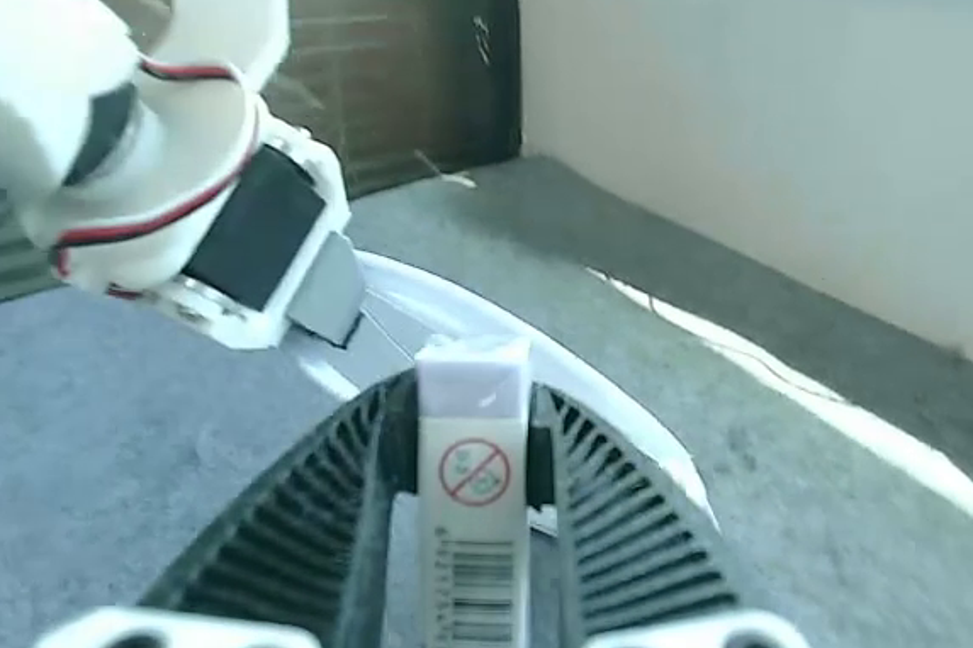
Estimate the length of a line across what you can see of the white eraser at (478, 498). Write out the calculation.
True size ≈ 1.7 cm
Opposite edges: (418, 498), (527, 498)
Size in the image = 527 - 418 = 109 px
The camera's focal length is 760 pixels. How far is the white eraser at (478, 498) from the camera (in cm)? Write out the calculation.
Depth = focal length · true size / size in the image = 760 · 1.7 / 109 = 11.9 cm
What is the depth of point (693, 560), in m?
0.09
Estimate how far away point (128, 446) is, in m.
0.41
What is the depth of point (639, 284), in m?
0.55
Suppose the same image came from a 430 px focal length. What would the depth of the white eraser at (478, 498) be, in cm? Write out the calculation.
Depth = focal length · true size / size in the image = 430 · 1.7 / 109 = 6.7 cm
